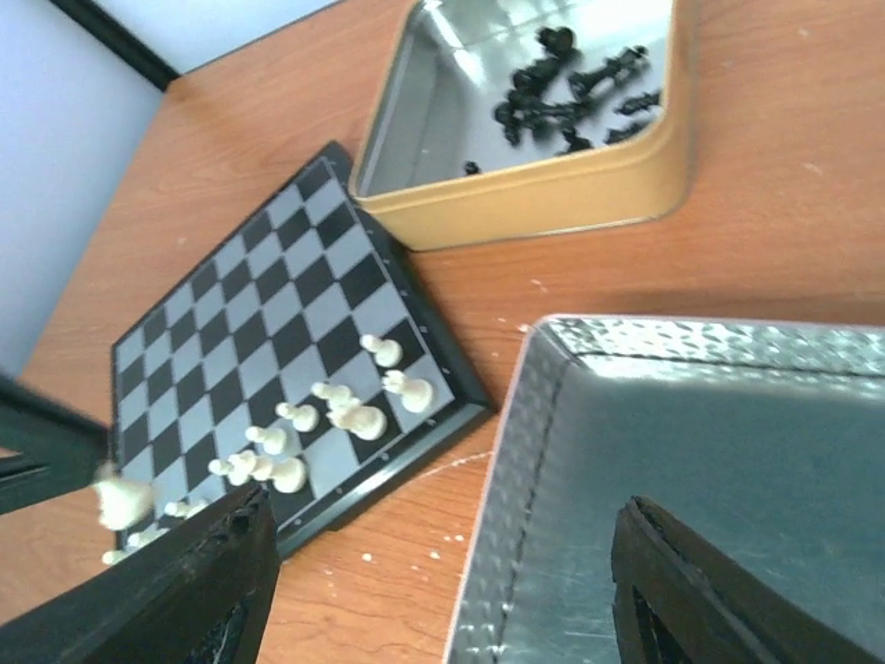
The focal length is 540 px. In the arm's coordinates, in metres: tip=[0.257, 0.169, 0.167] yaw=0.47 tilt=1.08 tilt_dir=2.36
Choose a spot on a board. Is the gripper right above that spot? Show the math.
Board: at (266, 321)
Where the gripper would land: (650, 577)
Offset right in the image ~ -0.227 m
Offset up in the image ~ 0.173 m
Image right, in the arm's axes = (cos(yaw), sin(yaw)) = (cos(0.47), sin(0.47)) = (0.892, 0.453)
Image up, in the arm's axes = (-sin(yaw), cos(yaw)) = (-0.453, 0.892)
Move = offset right * image right + offset up * image up = -0.227 * (0.892, 0.453) + 0.173 * (-0.453, 0.892) = (-0.281, 0.051) m
New position = tip + move = (0.257, 0.169) + (-0.281, 0.051) = (-0.024, 0.220) m
Distance to move = sqrt((-0.281)**2 + 0.051**2) = 0.286 m
Lined up (within 0.02 m)? 0.286 >= 0.02, so no
